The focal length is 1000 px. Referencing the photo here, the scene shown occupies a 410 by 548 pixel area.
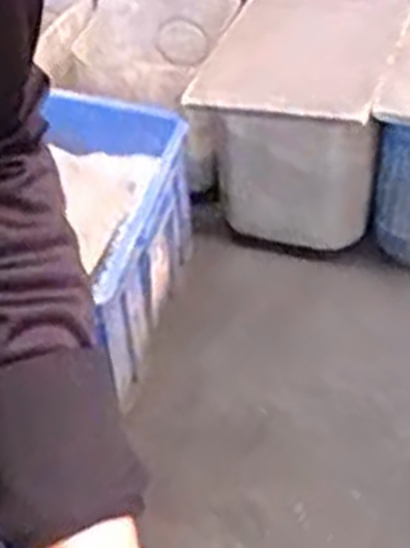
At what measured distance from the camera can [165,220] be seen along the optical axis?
1.618m

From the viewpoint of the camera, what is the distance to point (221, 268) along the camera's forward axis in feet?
5.647

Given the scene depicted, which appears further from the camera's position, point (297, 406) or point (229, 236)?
point (229, 236)

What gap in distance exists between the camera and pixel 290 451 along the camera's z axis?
5.045 feet

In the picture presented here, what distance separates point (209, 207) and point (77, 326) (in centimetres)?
140.8

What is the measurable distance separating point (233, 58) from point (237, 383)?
546 millimetres

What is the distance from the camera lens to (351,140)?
1.544 metres

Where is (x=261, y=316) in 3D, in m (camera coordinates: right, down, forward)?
(0.096, 0.070, 1.692)

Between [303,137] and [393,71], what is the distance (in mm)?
169

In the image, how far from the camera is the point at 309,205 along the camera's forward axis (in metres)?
1.626

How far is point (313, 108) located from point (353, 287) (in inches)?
15.41

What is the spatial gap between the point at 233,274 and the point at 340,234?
202mm

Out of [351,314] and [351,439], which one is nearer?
[351,439]

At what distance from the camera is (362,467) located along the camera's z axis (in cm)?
151.0

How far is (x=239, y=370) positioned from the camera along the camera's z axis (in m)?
1.618

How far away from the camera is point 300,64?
1.602 meters

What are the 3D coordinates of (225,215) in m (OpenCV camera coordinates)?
(0.037, -0.106, 1.806)

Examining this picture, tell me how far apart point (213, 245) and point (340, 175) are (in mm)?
289

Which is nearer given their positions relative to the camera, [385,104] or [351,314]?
[385,104]

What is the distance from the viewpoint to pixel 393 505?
1.468 m

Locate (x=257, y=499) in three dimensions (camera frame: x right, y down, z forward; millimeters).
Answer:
(76, 322, 1466)
